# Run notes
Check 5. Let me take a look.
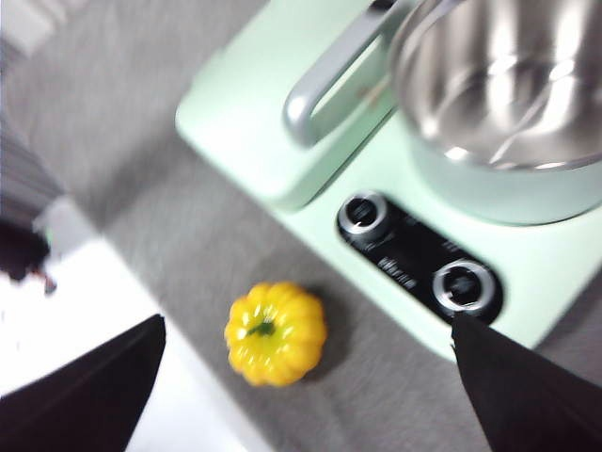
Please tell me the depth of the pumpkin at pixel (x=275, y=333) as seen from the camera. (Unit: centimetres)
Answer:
Somewhere near 31.8 centimeters.
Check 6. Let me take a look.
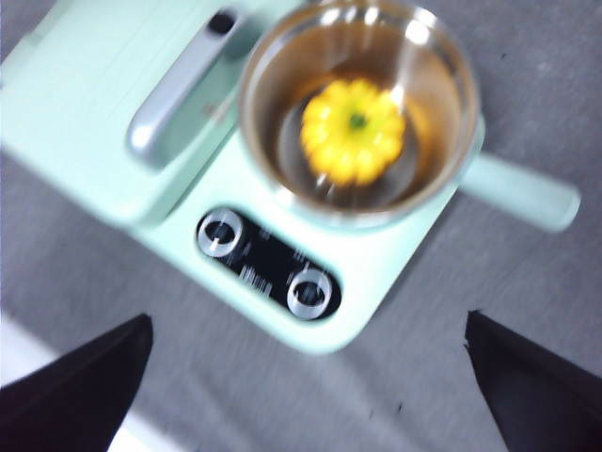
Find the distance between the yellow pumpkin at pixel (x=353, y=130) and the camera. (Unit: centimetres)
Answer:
Close to 30.3 centimeters.
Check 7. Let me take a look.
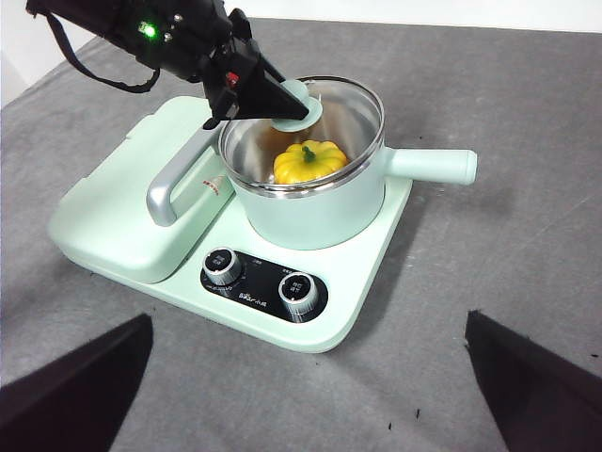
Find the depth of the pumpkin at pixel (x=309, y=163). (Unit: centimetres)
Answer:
Its depth is about 42.5 centimeters.
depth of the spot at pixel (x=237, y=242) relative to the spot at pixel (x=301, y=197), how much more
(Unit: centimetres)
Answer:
It's 8.1 centimeters farther away.
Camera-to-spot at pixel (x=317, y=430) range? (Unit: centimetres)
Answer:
Approximately 36.5 centimeters.
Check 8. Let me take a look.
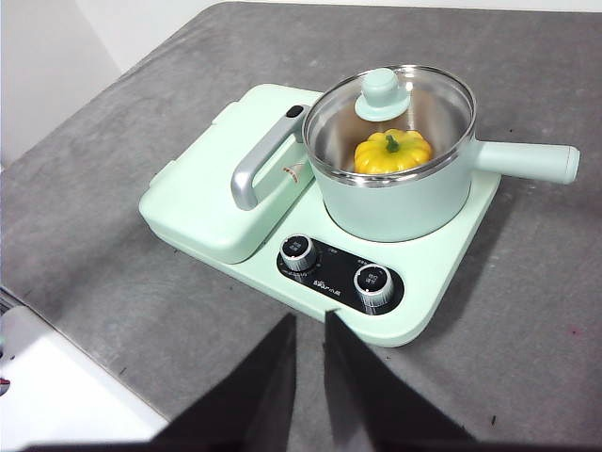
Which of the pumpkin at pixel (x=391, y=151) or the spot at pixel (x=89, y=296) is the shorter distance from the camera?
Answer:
That's the pumpkin at pixel (x=391, y=151).
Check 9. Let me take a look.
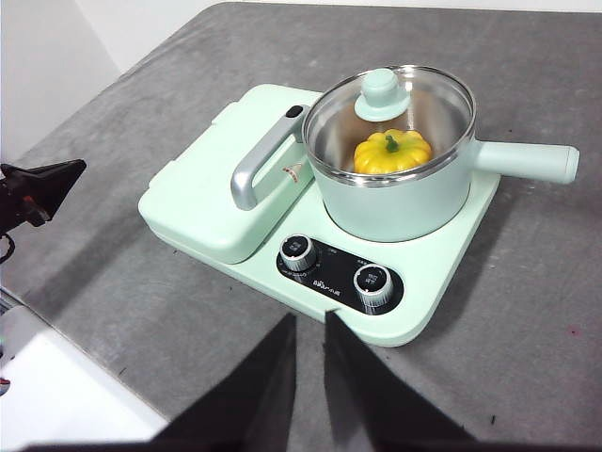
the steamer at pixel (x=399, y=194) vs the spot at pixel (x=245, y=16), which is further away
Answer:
The spot at pixel (x=245, y=16) sits farther back.
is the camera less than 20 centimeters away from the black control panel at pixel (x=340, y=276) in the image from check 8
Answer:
nope
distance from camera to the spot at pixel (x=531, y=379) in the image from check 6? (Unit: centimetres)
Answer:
Estimated at 9.0 centimeters.
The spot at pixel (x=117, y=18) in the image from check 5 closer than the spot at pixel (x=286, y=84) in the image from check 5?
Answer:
nope
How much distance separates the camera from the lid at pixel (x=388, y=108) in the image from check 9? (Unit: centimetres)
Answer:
36.8 centimeters from the camera.
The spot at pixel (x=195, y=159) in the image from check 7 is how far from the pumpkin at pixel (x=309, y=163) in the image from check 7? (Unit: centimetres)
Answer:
11.8 centimeters or so.
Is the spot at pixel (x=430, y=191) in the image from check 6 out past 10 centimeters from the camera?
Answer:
yep
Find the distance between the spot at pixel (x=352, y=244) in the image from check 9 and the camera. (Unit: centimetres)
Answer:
Looks like 42.2 centimeters.
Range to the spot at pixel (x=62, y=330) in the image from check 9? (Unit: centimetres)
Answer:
51.9 centimeters, roughly.
